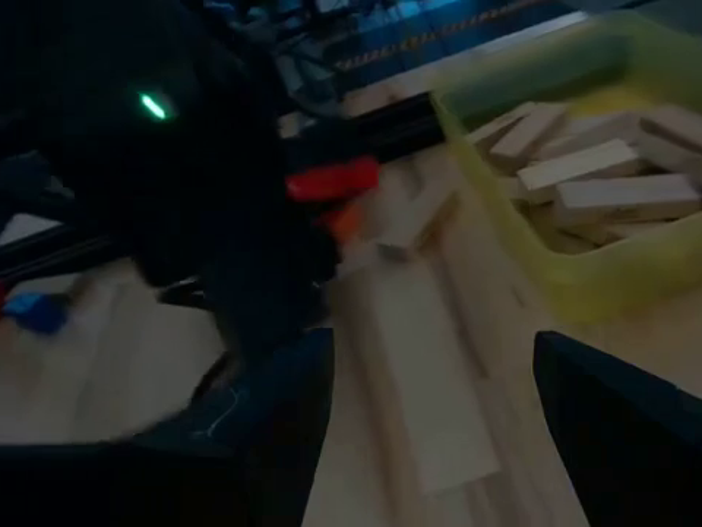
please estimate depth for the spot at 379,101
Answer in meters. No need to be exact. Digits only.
0.56
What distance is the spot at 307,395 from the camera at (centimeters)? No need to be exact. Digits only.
8
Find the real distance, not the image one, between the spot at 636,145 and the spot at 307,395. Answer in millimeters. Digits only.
315
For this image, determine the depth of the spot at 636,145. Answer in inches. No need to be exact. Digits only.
12
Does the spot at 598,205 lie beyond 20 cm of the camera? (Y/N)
Y
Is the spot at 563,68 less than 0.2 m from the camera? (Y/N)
N
